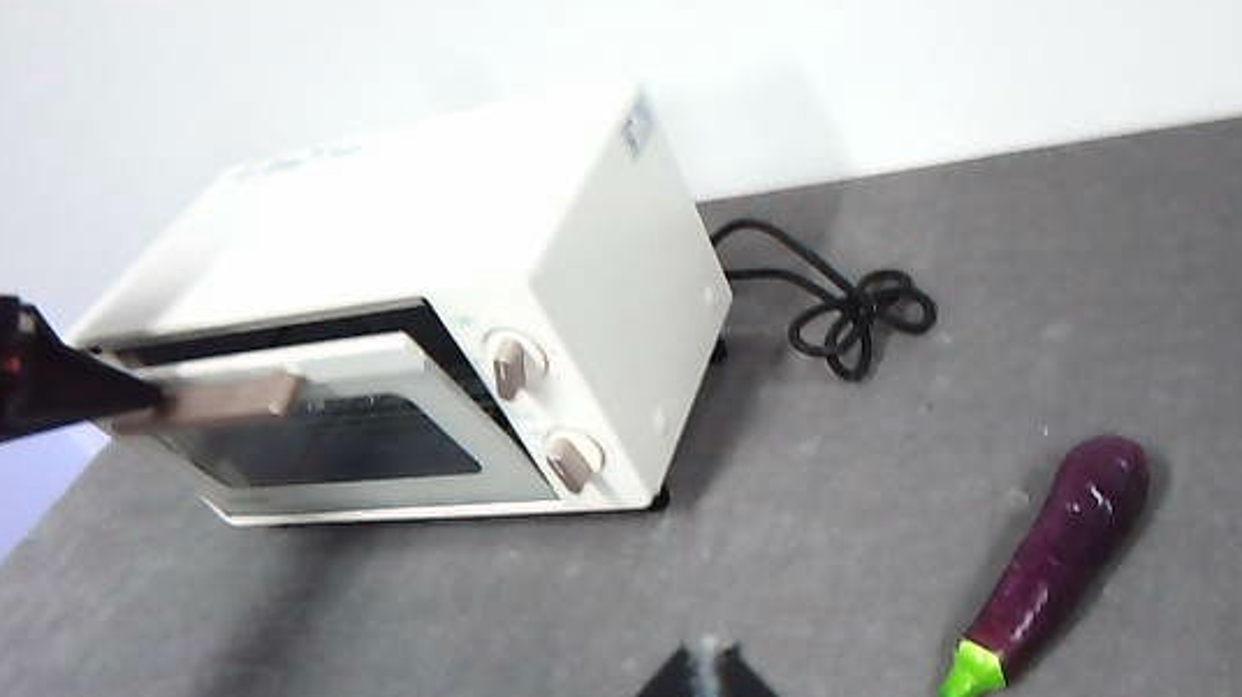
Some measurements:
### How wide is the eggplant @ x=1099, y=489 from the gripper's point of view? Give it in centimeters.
3.6 cm

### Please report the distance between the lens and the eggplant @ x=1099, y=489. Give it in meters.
0.508 m

